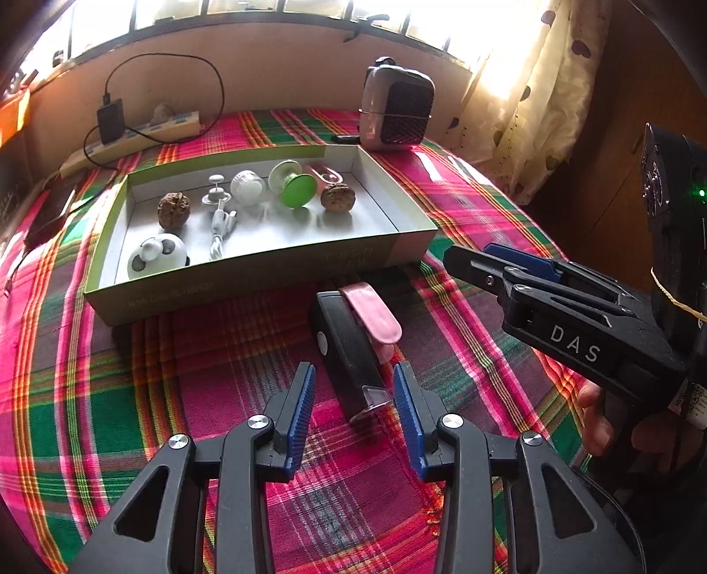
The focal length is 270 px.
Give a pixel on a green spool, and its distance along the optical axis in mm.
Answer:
(293, 188), 203 mm

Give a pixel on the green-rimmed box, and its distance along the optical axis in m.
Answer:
[264,269], 0.148 m

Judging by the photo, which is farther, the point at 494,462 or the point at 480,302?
the point at 480,302

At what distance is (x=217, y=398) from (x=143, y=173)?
214 mm

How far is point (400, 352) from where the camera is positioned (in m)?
0.163

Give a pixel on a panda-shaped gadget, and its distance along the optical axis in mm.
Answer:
(157,261), 140 mm

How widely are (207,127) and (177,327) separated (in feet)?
1.235

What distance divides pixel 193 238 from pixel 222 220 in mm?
28

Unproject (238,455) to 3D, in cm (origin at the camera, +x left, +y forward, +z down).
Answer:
(3.2, 6.1, 4.3)

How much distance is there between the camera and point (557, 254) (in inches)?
11.87

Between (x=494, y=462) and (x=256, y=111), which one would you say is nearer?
(x=494, y=462)

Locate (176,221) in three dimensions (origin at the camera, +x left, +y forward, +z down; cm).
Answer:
(13.6, 17.1, -6.0)

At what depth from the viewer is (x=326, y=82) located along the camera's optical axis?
0.427m

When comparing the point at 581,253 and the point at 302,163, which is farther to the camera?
the point at 581,253

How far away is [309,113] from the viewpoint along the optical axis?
43.4 centimetres

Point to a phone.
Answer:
(48, 212)

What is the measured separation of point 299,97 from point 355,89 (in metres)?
0.128

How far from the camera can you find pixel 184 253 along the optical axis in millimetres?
152

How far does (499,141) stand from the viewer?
59.1 cm

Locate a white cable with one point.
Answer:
[219,233]

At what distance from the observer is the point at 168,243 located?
0.485ft

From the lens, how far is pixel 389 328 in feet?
0.465
